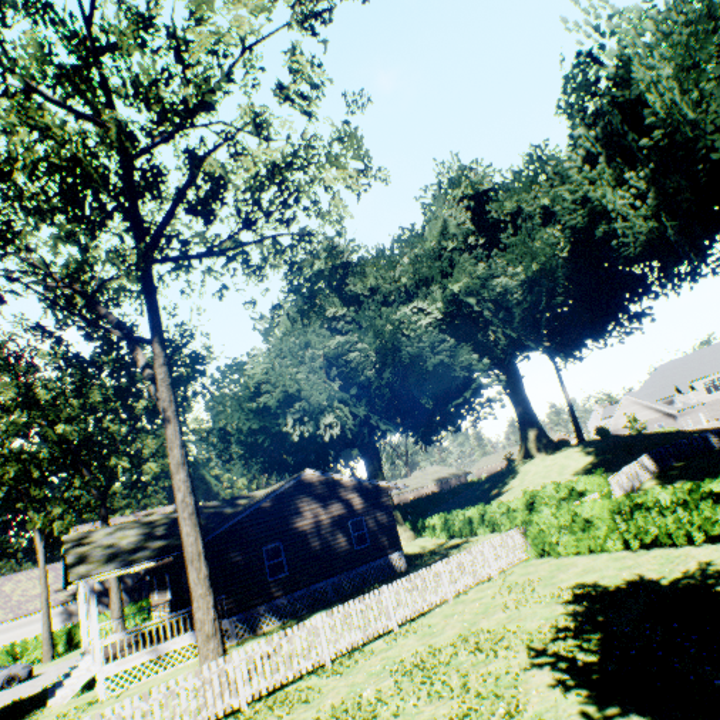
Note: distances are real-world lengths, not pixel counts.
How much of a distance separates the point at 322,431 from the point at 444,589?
55.6 ft

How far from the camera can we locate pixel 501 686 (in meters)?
8.65

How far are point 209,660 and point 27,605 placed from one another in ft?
158

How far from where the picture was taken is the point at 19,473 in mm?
39664

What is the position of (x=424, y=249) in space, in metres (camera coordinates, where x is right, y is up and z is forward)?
(5.37, 9.02, 37.08)

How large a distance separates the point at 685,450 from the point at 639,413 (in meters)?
37.3

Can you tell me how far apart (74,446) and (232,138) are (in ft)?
113

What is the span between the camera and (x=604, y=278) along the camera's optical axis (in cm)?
3512

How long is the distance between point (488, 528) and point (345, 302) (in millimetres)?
20596

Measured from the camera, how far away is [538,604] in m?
12.8

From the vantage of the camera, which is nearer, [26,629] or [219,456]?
[219,456]

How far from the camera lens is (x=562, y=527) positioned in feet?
56.5

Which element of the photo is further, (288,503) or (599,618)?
(288,503)

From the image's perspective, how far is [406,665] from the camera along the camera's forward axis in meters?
11.4

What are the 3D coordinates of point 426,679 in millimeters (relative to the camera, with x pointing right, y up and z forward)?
(1508, -7190, 10110)

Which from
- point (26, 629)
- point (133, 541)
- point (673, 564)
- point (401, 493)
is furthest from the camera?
point (401, 493)

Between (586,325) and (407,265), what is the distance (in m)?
16.5

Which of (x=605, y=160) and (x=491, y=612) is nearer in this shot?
(x=491, y=612)

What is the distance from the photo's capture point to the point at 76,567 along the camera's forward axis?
19.4m

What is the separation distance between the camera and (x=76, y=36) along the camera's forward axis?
12145 mm

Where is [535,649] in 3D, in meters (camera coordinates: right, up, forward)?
(3.91, -6.42, 9.81)

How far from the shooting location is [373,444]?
39.0 m

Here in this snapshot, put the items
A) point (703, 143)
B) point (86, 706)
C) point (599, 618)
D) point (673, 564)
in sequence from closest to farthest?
point (599, 618)
point (673, 564)
point (703, 143)
point (86, 706)
